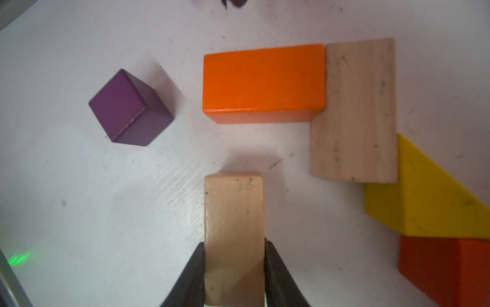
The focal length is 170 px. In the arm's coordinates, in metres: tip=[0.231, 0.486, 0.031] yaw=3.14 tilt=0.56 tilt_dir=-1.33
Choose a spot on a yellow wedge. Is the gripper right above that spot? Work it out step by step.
Yellow wedge: at (424, 196)
Going straight down, the gripper lands at: (238, 251)
Offset right in the picture ≈ 0.082 m
Offset up in the picture ≈ 0.032 m
Picture right, in the arm's axes = (cos(yaw), sin(yaw)) = (cos(3.14), sin(3.14)) = (-1.000, 0.002)
Picture up, in the arm's axes = (-sin(yaw), cos(yaw)) = (-0.002, -1.000)
Move = offset right · picture right + offset up · picture up = 0.082 · (-1.000, 0.002) + 0.032 · (-0.002, -1.000) = (-0.082, -0.032) m
Target = tip + move = (0.231, 0.486) + (-0.082, -0.032) = (0.149, 0.454) m
Length of the move = √((-0.082)² + (-0.032)²) = 0.088 m
Lined up (within 0.02 m)? 0.088 ≥ 0.02, so no
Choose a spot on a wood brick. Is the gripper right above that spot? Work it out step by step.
Wood brick: at (355, 111)
Going straight down, the gripper lands at: (238, 251)
Offset right in the picture ≈ 0.056 m
Offset up in the picture ≈ 0.067 m
Picture right, in the arm's axes = (cos(yaw), sin(yaw)) = (cos(3.14), sin(3.14)) = (-1.000, 0.002)
Picture up, in the arm's axes = (-sin(yaw), cos(yaw)) = (-0.002, -1.000)
Move = offset right · picture right + offset up · picture up = 0.056 · (-1.000, 0.002) + 0.067 · (-0.002, -1.000) = (-0.056, -0.067) m
Target = tip + move = (0.231, 0.486) + (-0.056, -0.067) = (0.175, 0.419) m
Length of the move = √((-0.056)² + (-0.067)²) = 0.087 m
Lined up (within 0.02 m)? 0.087 ≥ 0.02, so no
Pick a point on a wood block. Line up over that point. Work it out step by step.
Wood block: at (232, 202)
Going straight down, the gripper lands at: (238, 251)
Offset right in the picture ≈ 0.000 m
Offset up in the picture ≈ 0.028 m
Picture right, in the arm's axes = (cos(yaw), sin(yaw)) = (cos(3.14), sin(3.14)) = (-1.000, 0.002)
Picture up, in the arm's axes = (-sin(yaw), cos(yaw)) = (-0.002, -1.000)
Move = offset right · picture right + offset up · picture up = 0.000 · (-1.000, 0.002) + 0.028 · (-0.002, -1.000) = (0.000, -0.028) m
Target = tip + move = (0.231, 0.486) + (0.000, -0.028) = (0.231, 0.458) m
Length of the move = √(0.000² + (-0.028)²) = 0.028 m
Lined up to begin with (within 0.02 m)? 0.028 ≥ 0.02, so no
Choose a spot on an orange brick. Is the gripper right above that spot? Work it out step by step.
Orange brick: at (262, 82)
Going straight down, the gripper lands at: (238, 251)
Offset right in the picture ≈ 0.014 m
Offset up in the picture ≈ 0.083 m
Picture right, in the arm's axes = (cos(yaw), sin(yaw)) = (cos(3.14), sin(3.14)) = (-1.000, 0.002)
Picture up, in the arm's axes = (-sin(yaw), cos(yaw)) = (-0.002, -1.000)
Move = offset right · picture right + offset up · picture up = 0.014 · (-1.000, 0.002) + 0.083 · (-0.002, -1.000) = (-0.014, -0.083) m
Target = tip + move = (0.231, 0.486) + (-0.014, -0.083) = (0.217, 0.403) m
Length of the move = √((-0.014)² + (-0.083)²) = 0.084 m
Lined up (within 0.02 m)? 0.084 ≥ 0.02, so no
